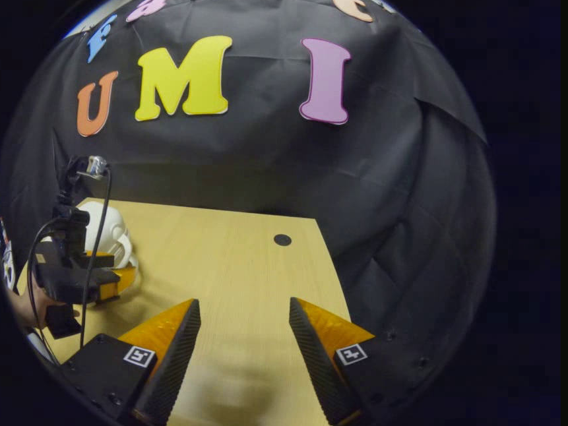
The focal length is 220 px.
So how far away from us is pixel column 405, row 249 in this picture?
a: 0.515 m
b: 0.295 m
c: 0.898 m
c

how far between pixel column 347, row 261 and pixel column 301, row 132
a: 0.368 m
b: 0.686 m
b

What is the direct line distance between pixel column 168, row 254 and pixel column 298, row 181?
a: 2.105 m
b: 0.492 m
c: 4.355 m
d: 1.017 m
b

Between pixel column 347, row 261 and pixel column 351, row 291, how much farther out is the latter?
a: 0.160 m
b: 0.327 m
a

